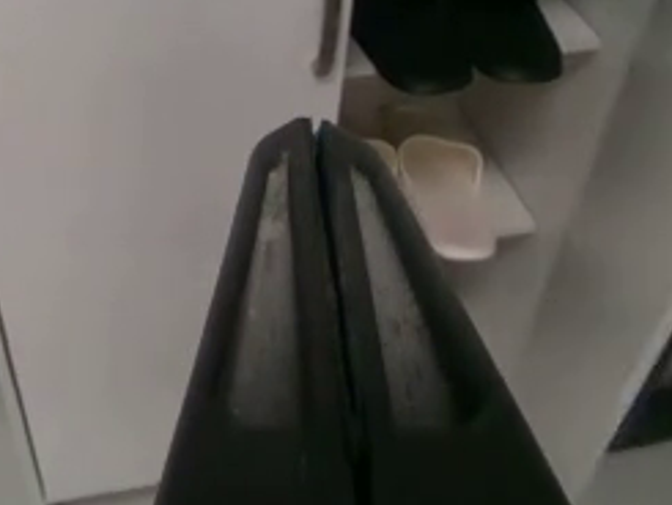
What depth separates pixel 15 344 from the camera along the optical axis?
636 mm

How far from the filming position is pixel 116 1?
0.46 metres

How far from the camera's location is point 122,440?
77.0 cm

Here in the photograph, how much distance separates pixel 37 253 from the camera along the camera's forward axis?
57.7cm

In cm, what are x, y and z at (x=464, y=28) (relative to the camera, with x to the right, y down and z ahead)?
(8.9, -15.8, 64.3)

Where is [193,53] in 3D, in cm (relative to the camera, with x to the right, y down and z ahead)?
(-8.1, -11.1, 49.6)

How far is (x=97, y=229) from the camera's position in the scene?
0.57m

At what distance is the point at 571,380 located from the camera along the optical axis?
2.826ft

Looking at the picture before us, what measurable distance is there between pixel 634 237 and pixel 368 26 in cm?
26.7

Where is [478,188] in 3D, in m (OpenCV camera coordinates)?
(0.122, -0.058, 0.816)

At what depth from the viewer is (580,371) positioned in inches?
33.44

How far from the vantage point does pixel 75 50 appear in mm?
475

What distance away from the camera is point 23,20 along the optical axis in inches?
17.83
